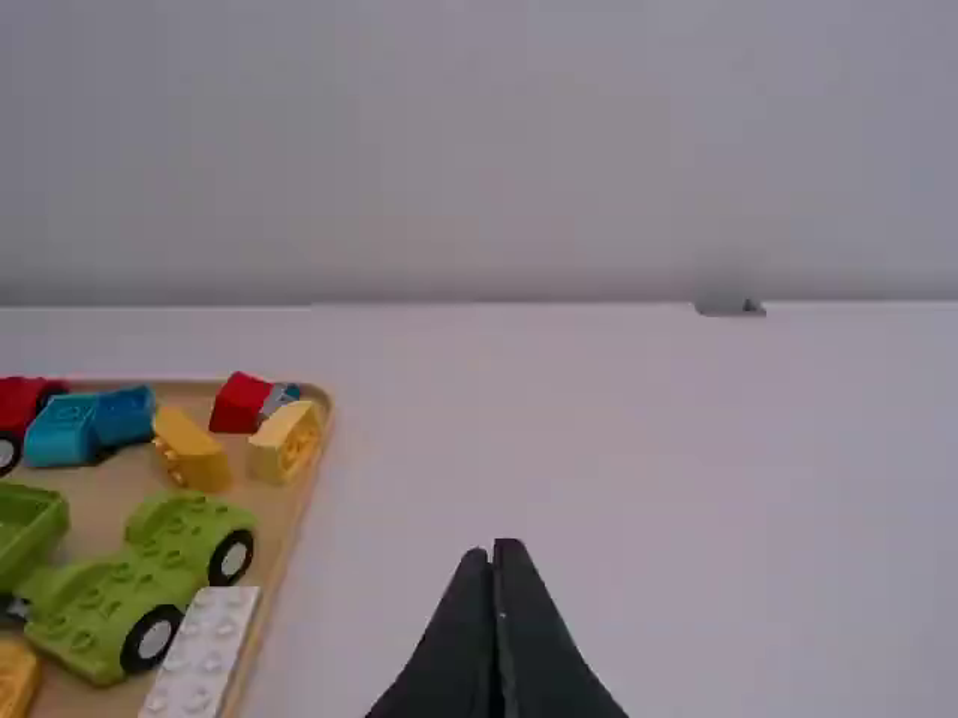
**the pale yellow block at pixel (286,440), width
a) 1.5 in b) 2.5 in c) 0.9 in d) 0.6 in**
a

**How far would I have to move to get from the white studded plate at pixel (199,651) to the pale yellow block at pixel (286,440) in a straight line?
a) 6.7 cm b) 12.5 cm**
b

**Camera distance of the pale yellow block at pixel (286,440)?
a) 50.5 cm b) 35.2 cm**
b

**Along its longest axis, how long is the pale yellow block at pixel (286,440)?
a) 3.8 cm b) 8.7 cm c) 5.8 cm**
c

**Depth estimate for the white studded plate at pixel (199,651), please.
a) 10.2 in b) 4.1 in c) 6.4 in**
a

